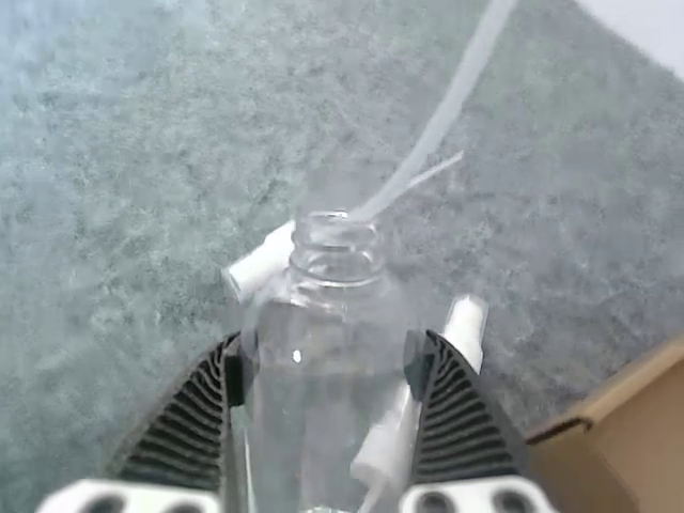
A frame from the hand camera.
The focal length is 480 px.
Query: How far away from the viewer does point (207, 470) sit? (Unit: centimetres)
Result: Roughly 8.3 cm.
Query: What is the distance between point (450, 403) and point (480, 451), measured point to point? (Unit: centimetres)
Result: I get 1.3 cm.
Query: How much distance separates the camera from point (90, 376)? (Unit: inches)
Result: It's about 7.6 in away.
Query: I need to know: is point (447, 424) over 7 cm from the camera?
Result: Yes
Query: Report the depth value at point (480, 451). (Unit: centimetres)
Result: Approximately 8.7 cm.
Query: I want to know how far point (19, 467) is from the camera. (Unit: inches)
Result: The depth is 6.7 in.
